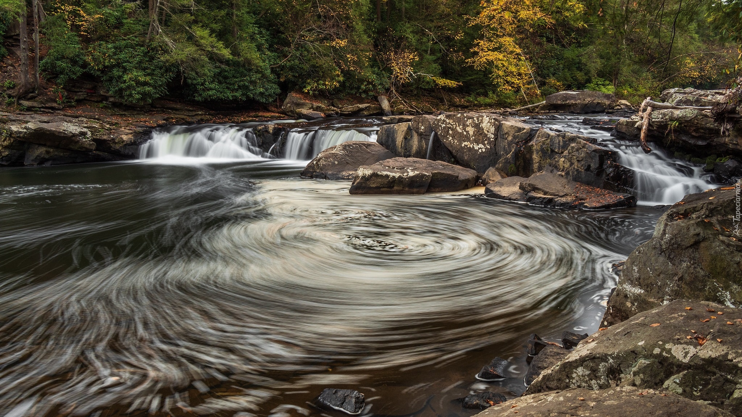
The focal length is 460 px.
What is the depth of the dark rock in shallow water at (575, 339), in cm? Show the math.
Endpoints: (562, 336), (588, 336)
True size ≈ 18.1 cm
Apparent size = 588 − 562 = 26 px
Distance = focal length × true size / apparent size = 460 × 18.1 / 26 = 320.2 cm
